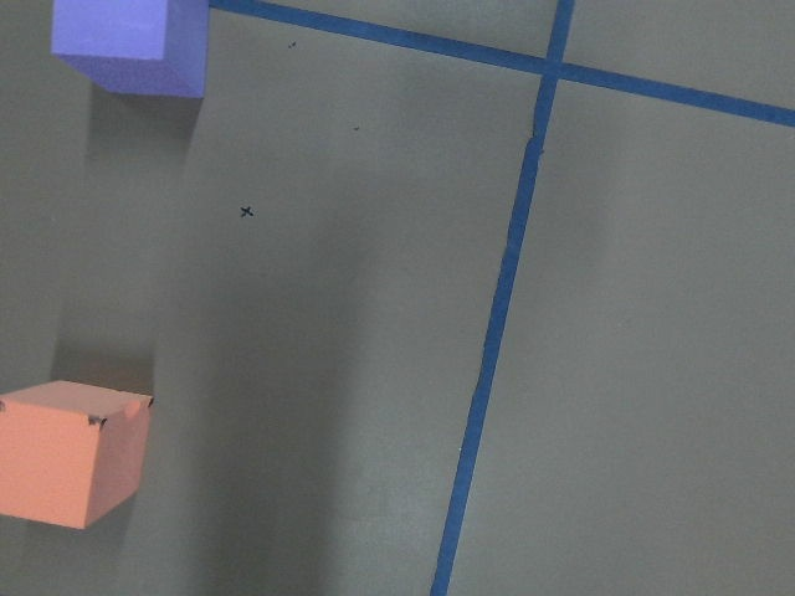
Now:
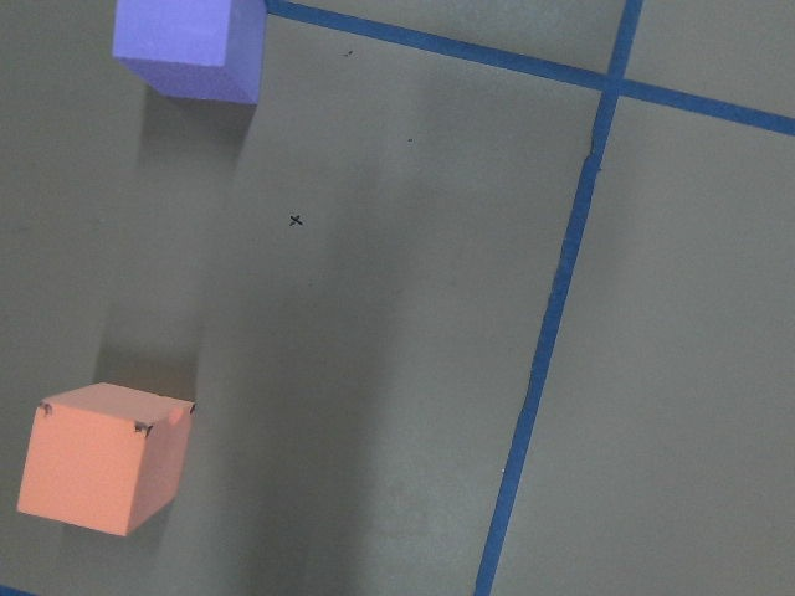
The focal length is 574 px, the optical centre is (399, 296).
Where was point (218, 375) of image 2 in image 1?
[175, 368]
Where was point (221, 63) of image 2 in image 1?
[161, 57]
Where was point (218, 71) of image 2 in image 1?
[158, 65]
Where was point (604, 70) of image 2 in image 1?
[543, 54]
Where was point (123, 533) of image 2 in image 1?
[81, 526]
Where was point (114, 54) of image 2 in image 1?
[54, 51]
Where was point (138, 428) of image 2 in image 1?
[92, 422]
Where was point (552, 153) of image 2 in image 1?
[495, 137]
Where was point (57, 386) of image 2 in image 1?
[13, 385]
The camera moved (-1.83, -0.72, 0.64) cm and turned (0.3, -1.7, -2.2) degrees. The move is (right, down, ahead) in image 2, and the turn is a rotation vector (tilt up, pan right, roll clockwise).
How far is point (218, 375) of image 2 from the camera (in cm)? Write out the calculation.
In image 1: (175, 368)
Lens distortion: small
Corrected for the turn = (175, 368) rotated by (-0.3, 1.7, 2.2) degrees = (192, 362)
Parallax in x = 192 - 218 = -26 px
Pixels from centre = 192 - 399 = -207 px
Depth = (focal length · move right - pixels from centre · move ahead) / parallax = (574 · (-1.83) - (-207) · 0.64) / (-26) = (-1050.42 - (-132.48)) / (-26) = -917.94 / (-26) = 35.3 cm
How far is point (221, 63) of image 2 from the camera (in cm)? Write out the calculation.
In image 1: (161, 57)
Lens distortion: small
Corrected for the turn = (161, 57) rotated by (-0.3, 1.7, 2.2) degrees = (190, 55)
Parallax in x = 190 - 221 = -31 px
Pixels from centre = 190 - 399 = -209 px
Depth = (focal length · move right - pixels from centre · move ahead) / parallax = (574 · (-1.83) - (-209) · 0.64) / (-31) = (-1050.42 - (-133.76)) / (-31) = -916.66 / (-31) = 29.6 cm
